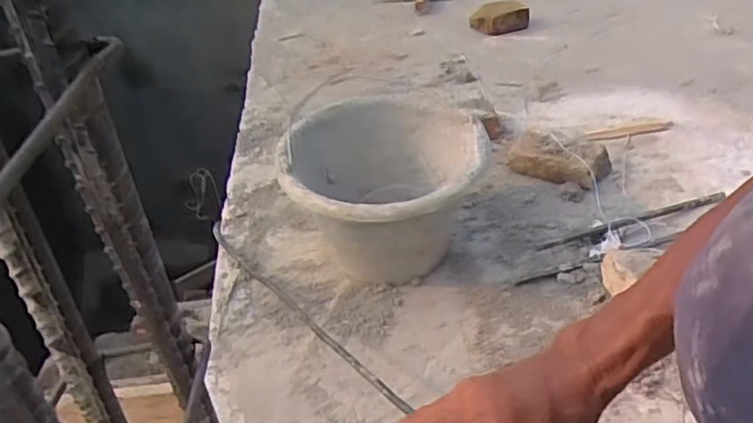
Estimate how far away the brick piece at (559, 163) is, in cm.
100.7
